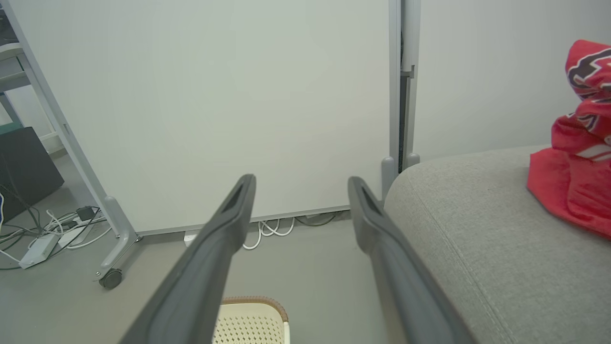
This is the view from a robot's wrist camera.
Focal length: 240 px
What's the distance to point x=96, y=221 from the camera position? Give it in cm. 110.4 cm.
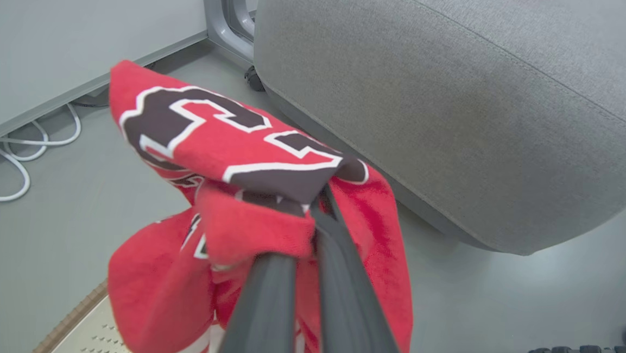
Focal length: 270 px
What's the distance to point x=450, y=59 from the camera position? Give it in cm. 27.3 cm.
